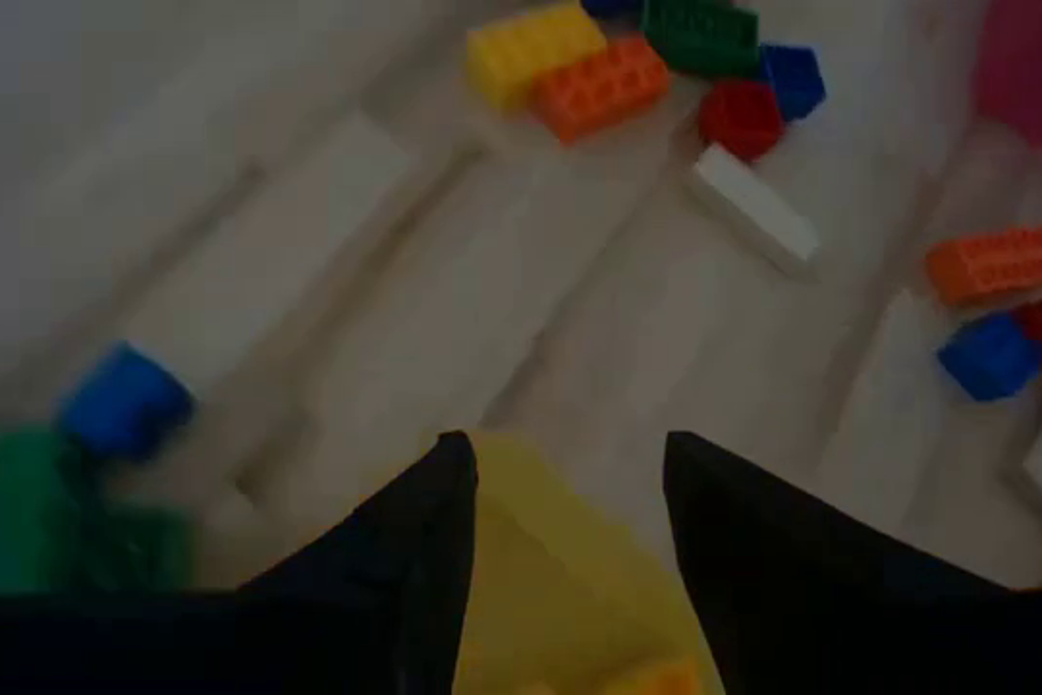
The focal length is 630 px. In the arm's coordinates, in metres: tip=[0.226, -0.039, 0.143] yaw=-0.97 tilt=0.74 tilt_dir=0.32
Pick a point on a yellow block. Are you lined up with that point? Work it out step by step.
Yellow block: pixel (548, 37)
Going straight down, the gripper lands at: (453, 530)
Gap right in the picture ≈ 0.035 m
Gap up in the picture ≈ 0.231 m
Picture right, in the arm's axes = (cos(yaw), sin(yaw)) = (cos(-0.97), sin(-0.97)) = (0.565, -0.825)
Picture up, in the arm's axes = (-sin(yaw), cos(yaw)) = (0.825, 0.565)
Move = gap right × picture right + gap up × picture up = 0.035 × (0.565, -0.825) + 0.231 × (0.825, 0.565) = (0.210, 0.102) m
Goal = tip + move = (0.226, -0.039) + (0.210, 0.102) = (0.436, 0.063) m
Length of the move = √(0.210² + 0.102²) = 0.233 m
Lined up (within 0.02 m)? 0.233 ≥ 0.02, so no
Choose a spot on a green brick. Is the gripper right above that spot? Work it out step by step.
Green brick: pixel (699, 31)
Going straight down, the gripper lands at: (453, 530)
Gap right in the picture ≈ 0.115 m
Gap up in the picture ≈ 0.249 m
Picture right, in the arm's axes = (cos(yaw), sin(yaw)) = (cos(-0.97), sin(-0.97)) = (0.565, -0.825)
Picture up, in the arm's axes = (-sin(yaw), cos(yaw)) = (0.825, 0.565)
Move = gap right × picture right + gap up × picture up = 0.115 × (0.565, -0.825) + 0.249 × (0.825, 0.565) = (0.270, 0.046) m
Goal = tip + move = (0.226, -0.039) + (0.270, 0.046) = (0.496, 0.007) m
Length of the move = √(0.270² + 0.046²) = 0.274 m
Lined up (within 0.02 m)? 0.274 ≥ 0.02, so no
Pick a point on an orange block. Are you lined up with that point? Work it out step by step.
Orange block: pixel (593, 93)
Going straight down, the gripper lands at: (453, 530)
Gap right in the picture ≈ 0.056 m
Gap up in the picture ≈ 0.200 m
Picture right, in the arm's axes = (cos(yaw), sin(yaw)) = (cos(-0.97), sin(-0.97)) = (0.565, -0.825)
Picture up, in the arm's axes = (-sin(yaw), cos(yaw)) = (0.825, 0.565)
Move = gap right × picture right + gap up × picture up = 0.056 × (0.565, -0.825) + 0.200 × (0.825, 0.565) = (0.197, 0.067) m
Goal = tip + move = (0.226, -0.039) + (0.197, 0.067) = (0.423, 0.028) m
Length of the move = √(0.197² + 0.067²) = 0.208 m
Lined up (within 0.02 m)? 0.208 ≥ 0.02, so no
